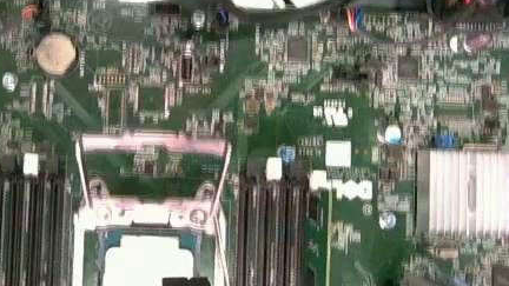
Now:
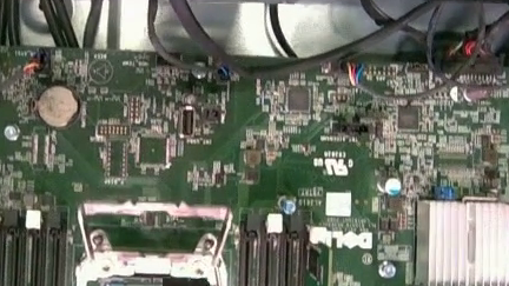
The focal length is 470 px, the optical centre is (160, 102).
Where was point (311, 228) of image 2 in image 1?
[311, 175]
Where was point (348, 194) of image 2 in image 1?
[347, 144]
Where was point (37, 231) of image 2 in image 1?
[34, 177]
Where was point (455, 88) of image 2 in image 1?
[455, 38]
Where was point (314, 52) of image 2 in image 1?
[313, 2]
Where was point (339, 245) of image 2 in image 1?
[339, 196]
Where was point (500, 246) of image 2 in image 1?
[501, 196]
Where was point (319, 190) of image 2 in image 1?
[319, 139]
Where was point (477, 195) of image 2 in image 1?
[478, 144]
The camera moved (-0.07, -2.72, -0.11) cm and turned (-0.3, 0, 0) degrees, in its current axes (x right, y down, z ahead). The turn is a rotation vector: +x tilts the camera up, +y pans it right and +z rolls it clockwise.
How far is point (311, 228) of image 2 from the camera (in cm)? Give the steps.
Same point in image 1: (311, 175)
Lens distortion: small
Corrected for the turn = (311, 175) rotated by (0.3, 0, 0) degrees = (311, 172)
Parallax in y = 172 - 228 = -56 px
Pixels from centre = 172 - 102 = 70 px
Depth = (focal length × move down - pixels from centre × move ahead) / parallax = (470 × (-2.72) - 70 × (-0.11)) / (-56) = (-1278.4 - (-7.7)) / (-56) = -1270.7 / (-56) = 22.7 cm
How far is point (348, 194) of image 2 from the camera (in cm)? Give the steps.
Same point in image 1: (347, 144)
Lens distortion: small
Corrected for the turn = (347, 144) rotated by (0.3, 0, 0) degrees = (347, 142)
Parallax in y = 142 - 194 = -52 px
Pixels from centre = 142 - 102 = 40 px
Depth = (focal length × move down - pixels from centre × move ahead) / parallax = (470 × (-2.72) - 40 × (-0.11)) / (-52) = (-1278.4 - (-4.4)) / (-52) = -1274 / (-52) = 24.5 cm
